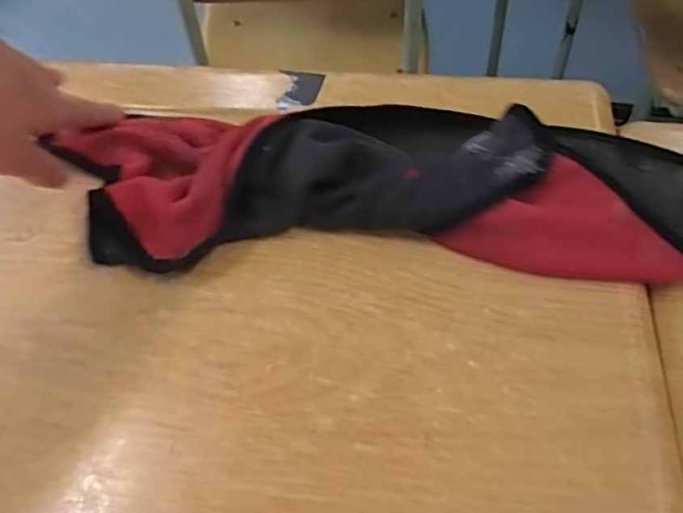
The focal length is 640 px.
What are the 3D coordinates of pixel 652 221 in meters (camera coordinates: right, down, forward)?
(0.169, -0.019, 0.338)

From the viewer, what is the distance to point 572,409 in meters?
0.271

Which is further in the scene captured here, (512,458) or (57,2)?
(57,2)

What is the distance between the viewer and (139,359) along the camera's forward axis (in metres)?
0.301

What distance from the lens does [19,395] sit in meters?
0.296

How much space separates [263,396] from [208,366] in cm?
3.1

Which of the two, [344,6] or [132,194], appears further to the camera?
[344,6]

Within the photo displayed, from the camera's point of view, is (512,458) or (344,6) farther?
(344,6)

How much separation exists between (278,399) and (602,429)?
0.458ft

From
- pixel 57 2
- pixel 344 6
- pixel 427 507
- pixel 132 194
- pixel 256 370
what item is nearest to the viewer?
pixel 427 507

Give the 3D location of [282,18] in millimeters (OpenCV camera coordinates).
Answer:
(-93, -378, 1020)

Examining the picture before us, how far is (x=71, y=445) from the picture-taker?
0.922 feet

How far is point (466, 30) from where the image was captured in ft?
5.920

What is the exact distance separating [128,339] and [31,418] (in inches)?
2.05

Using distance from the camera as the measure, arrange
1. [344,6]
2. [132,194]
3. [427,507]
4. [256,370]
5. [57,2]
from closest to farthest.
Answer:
[427,507] < [256,370] < [132,194] < [344,6] < [57,2]

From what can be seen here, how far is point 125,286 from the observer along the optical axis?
325 millimetres

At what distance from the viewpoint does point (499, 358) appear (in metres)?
0.289

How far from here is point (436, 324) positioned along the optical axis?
30.2 cm

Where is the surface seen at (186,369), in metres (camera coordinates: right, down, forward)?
(-0.071, 0.052, 0.296)

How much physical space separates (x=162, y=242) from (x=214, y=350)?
6.2 centimetres

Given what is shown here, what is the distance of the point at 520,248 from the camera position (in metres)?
0.311

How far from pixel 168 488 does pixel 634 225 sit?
25.4 centimetres

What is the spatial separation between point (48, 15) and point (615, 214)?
2113mm
